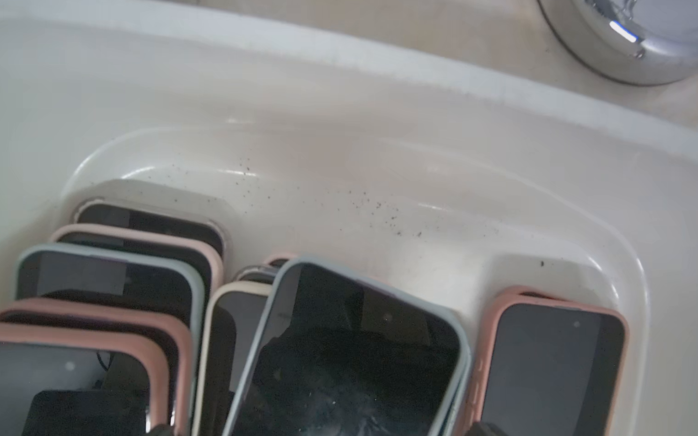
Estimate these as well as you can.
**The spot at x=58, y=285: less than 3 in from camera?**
No.

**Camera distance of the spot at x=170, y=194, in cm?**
About 15.3 cm.

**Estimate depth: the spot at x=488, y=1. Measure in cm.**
About 18.5 cm.

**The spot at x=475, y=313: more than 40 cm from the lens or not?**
No.

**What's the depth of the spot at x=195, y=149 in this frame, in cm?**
About 15.5 cm.

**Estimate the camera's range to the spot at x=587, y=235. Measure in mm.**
About 186 mm.

